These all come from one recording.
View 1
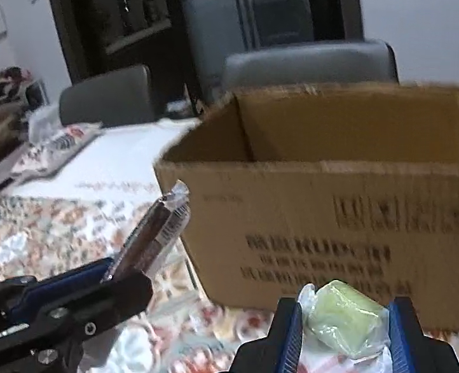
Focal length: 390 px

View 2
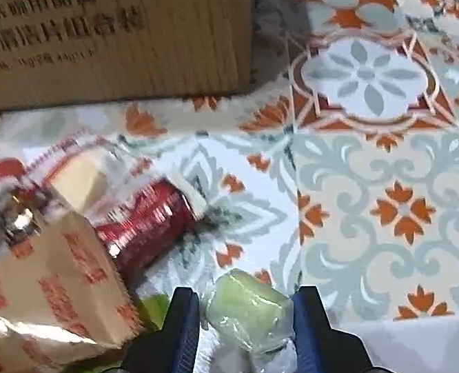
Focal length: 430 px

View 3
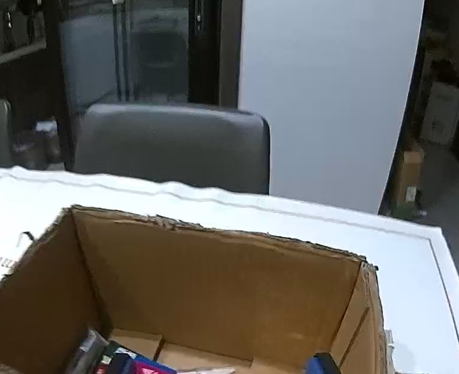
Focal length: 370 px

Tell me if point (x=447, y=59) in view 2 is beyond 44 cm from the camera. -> No
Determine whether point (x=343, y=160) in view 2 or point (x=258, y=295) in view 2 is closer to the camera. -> Pretty sure it's point (x=258, y=295) in view 2.
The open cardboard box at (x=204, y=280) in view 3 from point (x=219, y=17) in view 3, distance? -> Looks like 116.0 cm.
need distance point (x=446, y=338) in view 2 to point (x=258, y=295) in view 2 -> Around 7.7 cm, point to point.
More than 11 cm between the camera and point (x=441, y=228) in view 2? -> Yes
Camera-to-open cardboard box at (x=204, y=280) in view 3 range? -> I'd estimate 27.6 cm.
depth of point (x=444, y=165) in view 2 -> It's roughly 18.5 cm from the lens.
